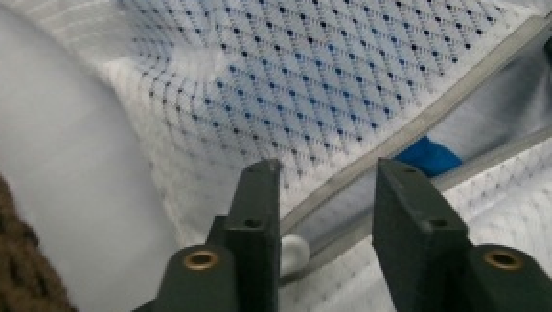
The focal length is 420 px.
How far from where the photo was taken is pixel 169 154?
0.148 m

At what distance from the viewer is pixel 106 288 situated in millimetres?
149

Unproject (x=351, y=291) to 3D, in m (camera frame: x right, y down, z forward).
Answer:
(0.022, 0.040, 0.120)

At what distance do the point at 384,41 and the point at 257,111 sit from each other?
1.84 inches

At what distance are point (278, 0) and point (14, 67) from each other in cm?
17.0

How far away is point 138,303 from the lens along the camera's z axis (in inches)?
5.63

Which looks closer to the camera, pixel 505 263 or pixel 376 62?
pixel 505 263

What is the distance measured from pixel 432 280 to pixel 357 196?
3.17 inches

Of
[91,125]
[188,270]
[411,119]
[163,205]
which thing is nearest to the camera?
[188,270]

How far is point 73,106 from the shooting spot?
0.681ft

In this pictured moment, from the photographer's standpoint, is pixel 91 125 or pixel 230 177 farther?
pixel 91 125

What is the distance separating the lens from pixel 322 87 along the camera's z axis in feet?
0.434

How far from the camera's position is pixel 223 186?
0.141 metres

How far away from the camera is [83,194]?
6.88 inches

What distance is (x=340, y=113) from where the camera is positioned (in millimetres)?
131

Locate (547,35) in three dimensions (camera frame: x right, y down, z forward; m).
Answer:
(0.104, -0.046, 0.157)

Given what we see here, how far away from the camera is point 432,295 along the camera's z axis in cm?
6.9

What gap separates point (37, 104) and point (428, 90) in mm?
186

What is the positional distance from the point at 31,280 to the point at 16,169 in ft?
0.260

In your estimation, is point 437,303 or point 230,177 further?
point 230,177

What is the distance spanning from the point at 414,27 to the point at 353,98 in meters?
0.035

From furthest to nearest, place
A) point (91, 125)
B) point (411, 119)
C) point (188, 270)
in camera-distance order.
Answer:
point (91, 125)
point (411, 119)
point (188, 270)

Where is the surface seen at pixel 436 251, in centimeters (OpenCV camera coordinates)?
(2.7, 1.6, 6.8)
